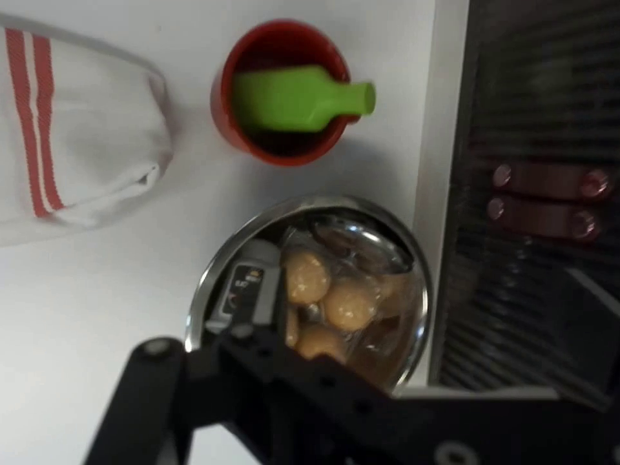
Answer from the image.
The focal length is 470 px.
The camera is separated from the green utensil at (292, 99) by 315 mm.
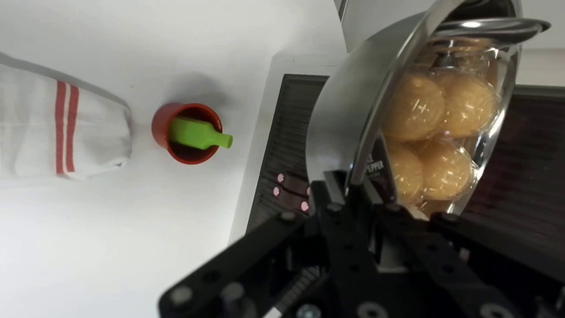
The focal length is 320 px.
The camera is separated from the spot at (417, 256) by 95 mm.
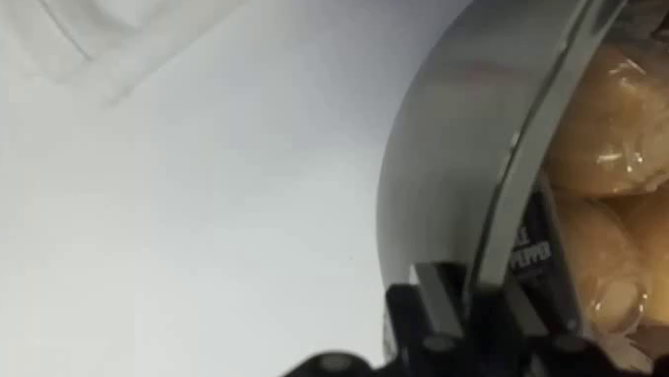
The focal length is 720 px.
The camera is separated from the spot at (335, 251) by 311 mm.
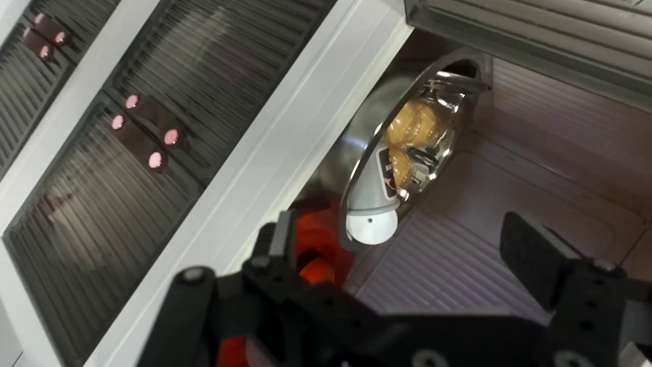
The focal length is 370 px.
The camera is separated from the silver bowl at (374, 114) by 266 mm.
